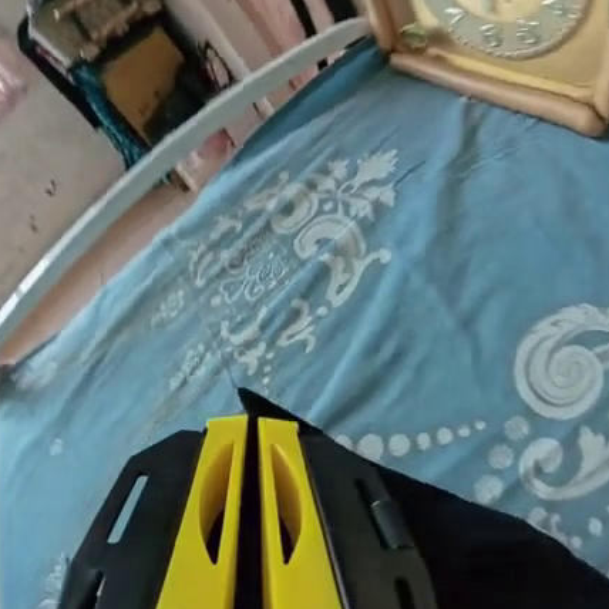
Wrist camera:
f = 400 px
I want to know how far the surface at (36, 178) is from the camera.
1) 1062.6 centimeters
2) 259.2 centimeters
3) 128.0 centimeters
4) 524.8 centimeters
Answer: 2)
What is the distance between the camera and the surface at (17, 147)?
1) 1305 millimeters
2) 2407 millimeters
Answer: 2)
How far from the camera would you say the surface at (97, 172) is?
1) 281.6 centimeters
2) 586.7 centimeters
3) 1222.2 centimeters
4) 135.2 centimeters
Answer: 1)
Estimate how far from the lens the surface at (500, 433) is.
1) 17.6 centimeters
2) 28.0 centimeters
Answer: 2)
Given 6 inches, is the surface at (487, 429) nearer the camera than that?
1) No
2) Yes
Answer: 1)
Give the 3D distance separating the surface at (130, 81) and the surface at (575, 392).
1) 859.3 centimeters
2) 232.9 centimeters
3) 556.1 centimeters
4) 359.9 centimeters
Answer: 2)
